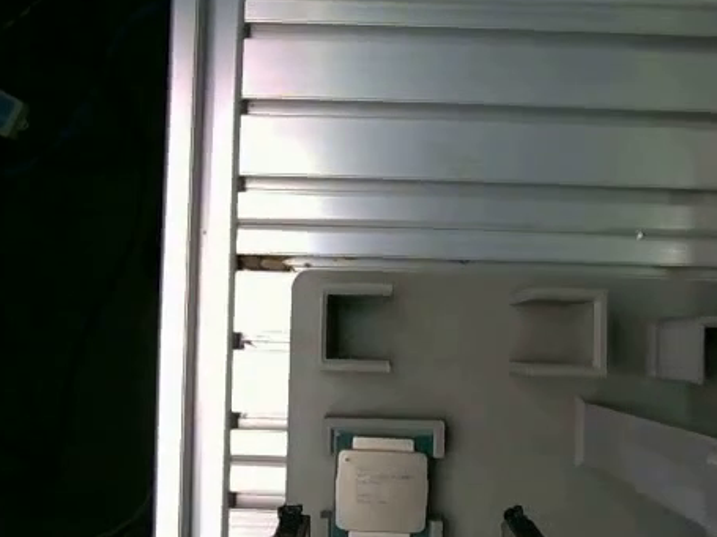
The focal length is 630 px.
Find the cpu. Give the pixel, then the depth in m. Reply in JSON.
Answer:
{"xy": [380, 495], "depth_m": 0.283}

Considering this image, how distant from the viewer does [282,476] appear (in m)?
0.303

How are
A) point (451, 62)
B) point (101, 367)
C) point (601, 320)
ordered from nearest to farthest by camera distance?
point (601, 320) < point (451, 62) < point (101, 367)

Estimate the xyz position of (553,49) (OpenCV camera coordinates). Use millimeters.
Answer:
(99, -111, 325)

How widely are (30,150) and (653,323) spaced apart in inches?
44.83

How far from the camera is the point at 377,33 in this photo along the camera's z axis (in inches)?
12.88

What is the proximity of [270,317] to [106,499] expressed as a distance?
3.159 ft

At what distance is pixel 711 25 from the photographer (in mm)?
326

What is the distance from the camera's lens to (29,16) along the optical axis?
1160 mm

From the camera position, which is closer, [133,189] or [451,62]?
[451,62]

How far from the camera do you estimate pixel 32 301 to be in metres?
1.115

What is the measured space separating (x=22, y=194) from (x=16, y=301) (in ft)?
0.637

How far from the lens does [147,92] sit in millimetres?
1151

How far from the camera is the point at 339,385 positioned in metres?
0.302

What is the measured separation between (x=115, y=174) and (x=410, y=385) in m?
0.982

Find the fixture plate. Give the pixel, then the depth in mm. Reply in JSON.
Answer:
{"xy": [486, 400], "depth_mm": 301}

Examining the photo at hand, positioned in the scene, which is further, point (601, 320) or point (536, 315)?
point (536, 315)

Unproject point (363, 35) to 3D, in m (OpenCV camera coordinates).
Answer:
(0.002, -0.118, 0.327)

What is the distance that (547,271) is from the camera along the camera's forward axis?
315 millimetres
